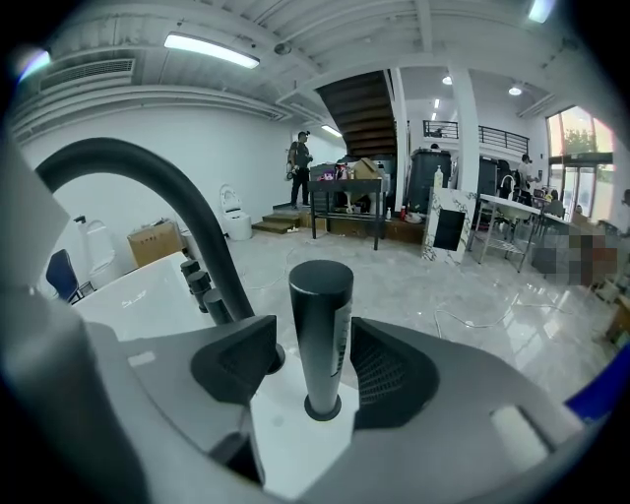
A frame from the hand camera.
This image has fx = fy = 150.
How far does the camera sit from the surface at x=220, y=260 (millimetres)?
About 113 millimetres

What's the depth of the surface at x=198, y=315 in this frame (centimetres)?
About 27.3 centimetres

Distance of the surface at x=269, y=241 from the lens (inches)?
About 93.4 inches

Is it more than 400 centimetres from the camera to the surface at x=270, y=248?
Nope

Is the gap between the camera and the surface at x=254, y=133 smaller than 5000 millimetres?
Yep

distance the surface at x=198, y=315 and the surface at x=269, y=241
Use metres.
About 2.164 metres

